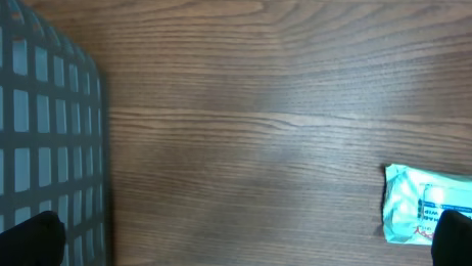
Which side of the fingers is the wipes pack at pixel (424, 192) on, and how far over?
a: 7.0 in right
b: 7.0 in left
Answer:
a
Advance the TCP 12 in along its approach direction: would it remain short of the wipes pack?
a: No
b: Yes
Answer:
a
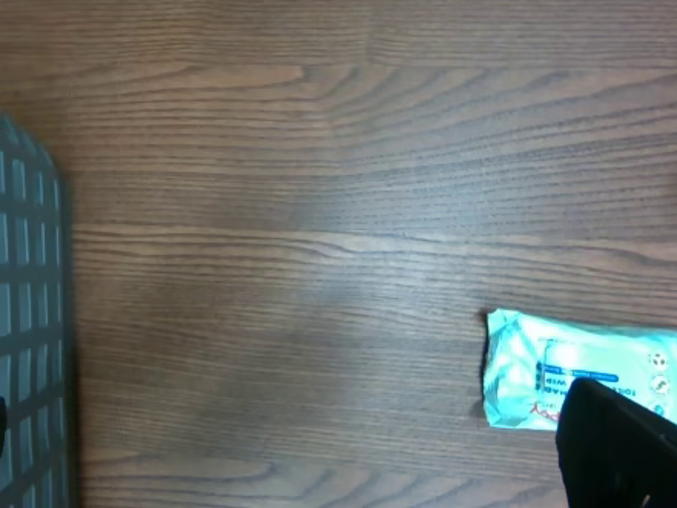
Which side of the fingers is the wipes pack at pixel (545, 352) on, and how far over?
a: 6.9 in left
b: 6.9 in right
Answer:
b
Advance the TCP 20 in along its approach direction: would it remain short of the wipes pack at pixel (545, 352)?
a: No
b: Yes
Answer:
a
